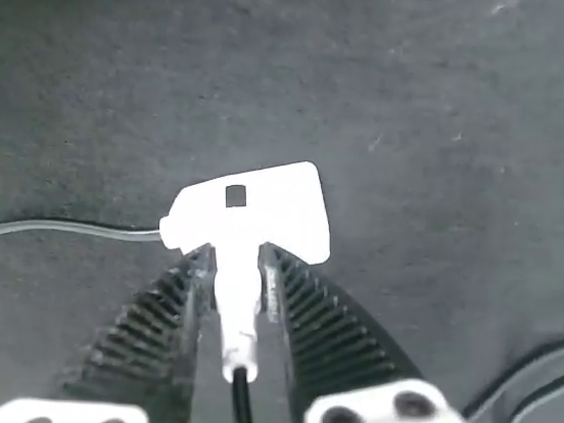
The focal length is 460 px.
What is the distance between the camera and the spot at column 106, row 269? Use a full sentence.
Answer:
The range from the camera to the spot at column 106, row 269 is 184 mm.
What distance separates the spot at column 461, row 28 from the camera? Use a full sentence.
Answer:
The distance from the camera to the spot at column 461, row 28 is 142 mm.
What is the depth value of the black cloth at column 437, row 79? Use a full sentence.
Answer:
The black cloth at column 437, row 79 lies at roughly 149 mm from the camera.
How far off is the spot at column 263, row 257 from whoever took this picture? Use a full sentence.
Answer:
The spot at column 263, row 257 has a depth from the camera of 130 mm.
